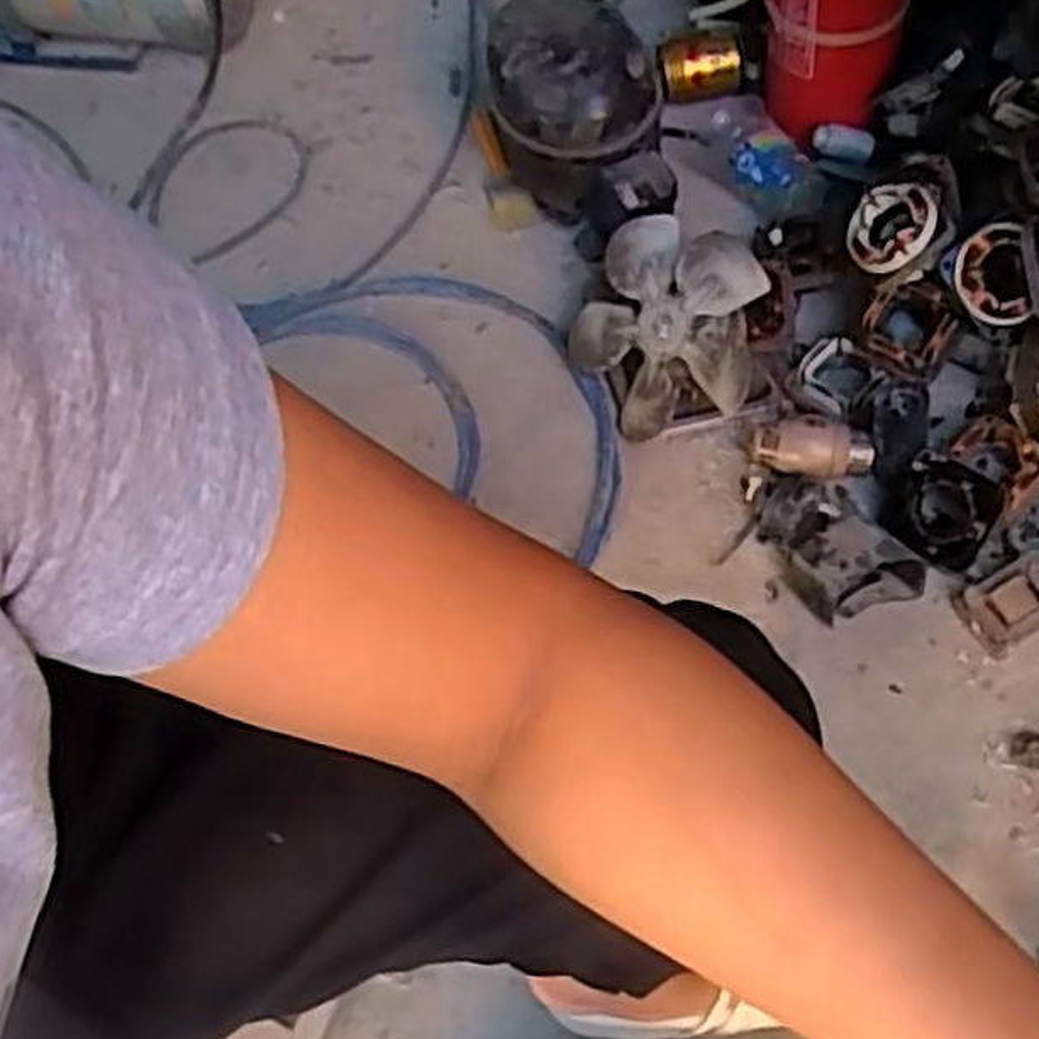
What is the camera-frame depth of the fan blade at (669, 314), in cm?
100.6
